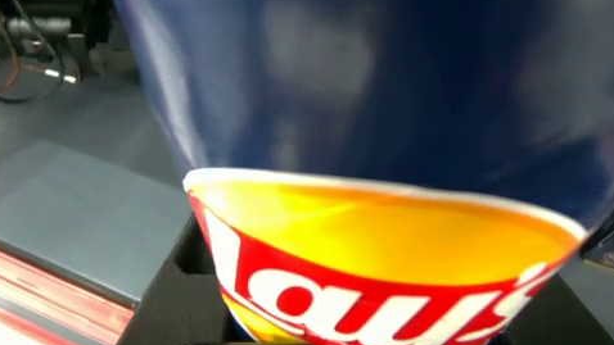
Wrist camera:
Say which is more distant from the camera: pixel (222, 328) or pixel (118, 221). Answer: pixel (118, 221)
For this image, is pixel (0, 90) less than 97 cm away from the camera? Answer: yes
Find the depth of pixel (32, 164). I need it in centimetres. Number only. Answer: 47.3
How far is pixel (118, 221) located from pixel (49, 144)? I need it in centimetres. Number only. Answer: 15.3
